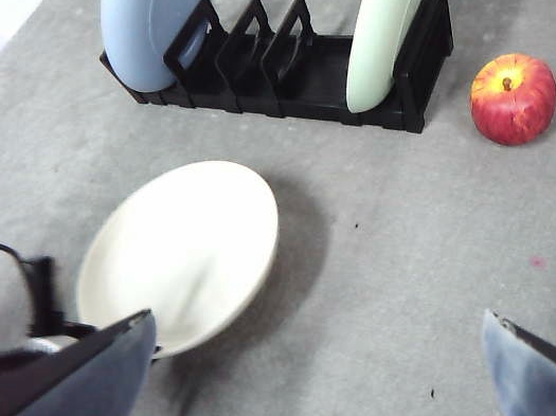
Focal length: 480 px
Straight-line range from the fingertips to the apple: thirteen inches.
The lateral move that lines the hand up with the plate at x=184, y=252 is six inches to the left.
